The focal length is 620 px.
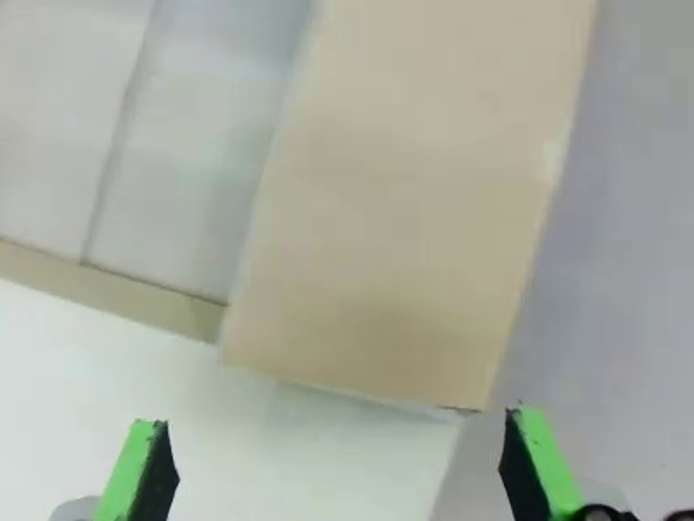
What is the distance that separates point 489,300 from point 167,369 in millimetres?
148

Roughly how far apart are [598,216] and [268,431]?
0.796 feet

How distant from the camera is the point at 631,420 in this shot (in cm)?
38.6

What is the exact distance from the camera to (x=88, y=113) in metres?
0.36

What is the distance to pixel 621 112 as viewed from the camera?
36.7cm

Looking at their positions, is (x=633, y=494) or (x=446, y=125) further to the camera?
(x=633, y=494)

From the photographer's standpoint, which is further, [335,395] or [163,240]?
[163,240]

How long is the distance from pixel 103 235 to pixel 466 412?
0.24 m

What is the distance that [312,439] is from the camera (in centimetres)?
27.9

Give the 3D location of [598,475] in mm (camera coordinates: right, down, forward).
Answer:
(176, 149, 390)

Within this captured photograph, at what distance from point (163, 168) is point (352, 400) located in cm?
18.5

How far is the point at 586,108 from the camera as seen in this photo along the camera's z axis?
36.7 cm

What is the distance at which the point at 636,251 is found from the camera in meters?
0.38

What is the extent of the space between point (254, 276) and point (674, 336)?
0.990 ft

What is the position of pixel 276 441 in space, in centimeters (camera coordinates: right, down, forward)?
(-3.2, 8.4, 27.9)

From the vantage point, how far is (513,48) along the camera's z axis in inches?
9.84

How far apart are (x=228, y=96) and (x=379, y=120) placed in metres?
0.15

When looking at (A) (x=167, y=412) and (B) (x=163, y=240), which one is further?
(B) (x=163, y=240)

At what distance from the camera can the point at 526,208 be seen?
0.26 metres

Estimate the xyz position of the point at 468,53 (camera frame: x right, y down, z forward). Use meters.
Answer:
(0.051, -0.085, 0.245)

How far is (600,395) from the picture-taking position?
384 millimetres
